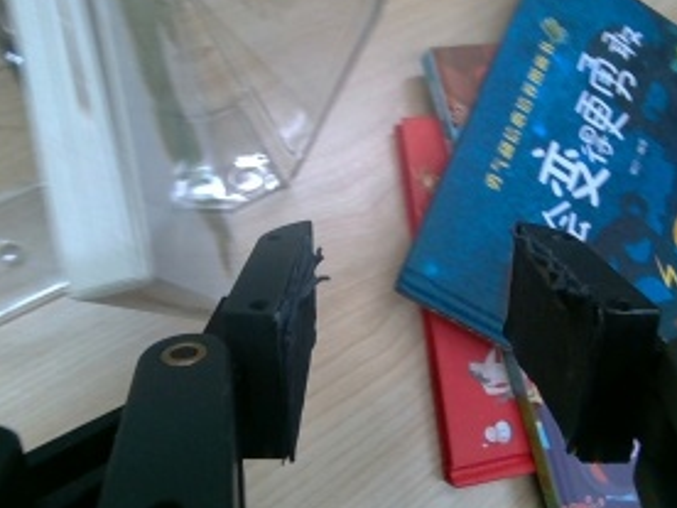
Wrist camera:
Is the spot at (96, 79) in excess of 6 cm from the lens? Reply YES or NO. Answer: YES
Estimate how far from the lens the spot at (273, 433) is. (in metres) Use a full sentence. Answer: The spot at (273, 433) lies at roughly 0.080 m from the camera.
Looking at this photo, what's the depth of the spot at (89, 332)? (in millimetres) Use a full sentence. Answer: The spot at (89, 332) has a depth from the camera of 221 mm.
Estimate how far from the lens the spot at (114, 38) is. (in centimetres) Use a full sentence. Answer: Measured from the camera, the spot at (114, 38) is 11.2 cm away.
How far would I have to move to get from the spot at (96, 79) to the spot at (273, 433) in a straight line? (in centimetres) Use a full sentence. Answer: The 3D distance between the spot at (96, 79) and the spot at (273, 433) comes to 7.8 cm.
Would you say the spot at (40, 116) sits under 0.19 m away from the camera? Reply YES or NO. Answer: YES
